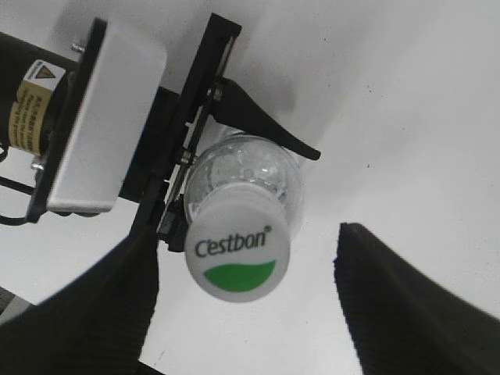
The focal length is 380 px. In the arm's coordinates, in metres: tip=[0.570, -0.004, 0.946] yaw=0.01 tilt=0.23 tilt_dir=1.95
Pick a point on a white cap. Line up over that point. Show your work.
White cap: pixel (238, 236)
Where the gripper would land: (248, 253)
Offset right in the image: about -0.002 m
Offset up in the image: about 0.010 m
Image right, in the arm's axes = (cos(yaw), sin(yaw)) = (cos(0.01), sin(0.01)) = (1.000, 0.010)
Image up, in the arm's axes = (-sin(yaw), cos(yaw)) = (-0.010, 1.000)
Move = offset right * image right + offset up * image up = -0.002 * (1.000, 0.010) + 0.010 * (-0.010, 1.000) = (-0.002, 0.010) m
New position = tip + move = (0.570, -0.004) + (-0.002, 0.010) = (0.568, 0.006) m
Length of the move = sqrt((-0.002)^2 + 0.010^2) = 0.010 m
Already lined up (within 0.02 m)? 0.010 < 0.02, so yes
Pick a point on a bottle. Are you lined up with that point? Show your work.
Bottle: pixel (244, 185)
Where the gripper would land: (248, 253)
Offset right in the image: about -0.002 m
Offset up in the image: about 0.020 m
Image right, in the arm's axes = (cos(yaw), sin(yaw)) = (cos(0.01), sin(0.01)) = (1.000, 0.010)
Image up, in the arm's axes = (-sin(yaw), cos(yaw)) = (-0.010, 1.000)
Move = offset right * image right + offset up * image up = -0.002 * (1.000, 0.010) + 0.020 * (-0.010, 1.000) = (-0.002, 0.020) m
New position = tip + move = (0.570, -0.004) + (-0.002, 0.020) = (0.568, 0.016) m
Length of the move = sqrt((-0.002)^2 + 0.020^2) = 0.02010 m
Lined up (within 0.02 m)? 0.02010 >= 0.02, so no
